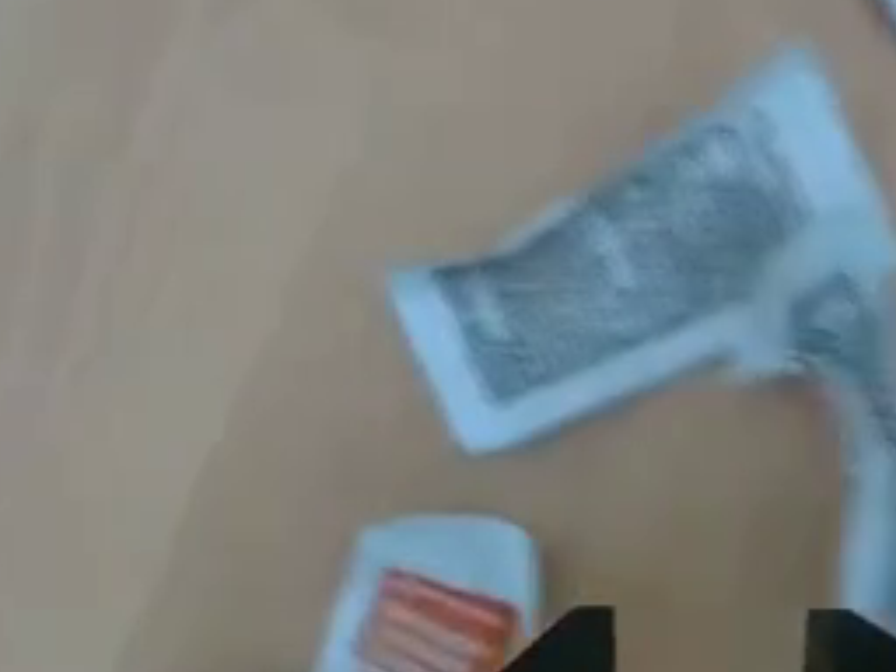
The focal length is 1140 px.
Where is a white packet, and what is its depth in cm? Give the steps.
Position in the image: (554, 327)
Edges: (433, 385), (855, 145)
Span in pixels = √((855 - 433)² + (385 - 145)²) = 485 px
Actual span ≈ 6.3 cm
Depth = focal length × actual span / span in pixels = 1140 × 6.3 / 485 = 14.8 cm
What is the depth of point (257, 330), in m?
0.154
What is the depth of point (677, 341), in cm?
14.6
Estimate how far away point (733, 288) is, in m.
0.146
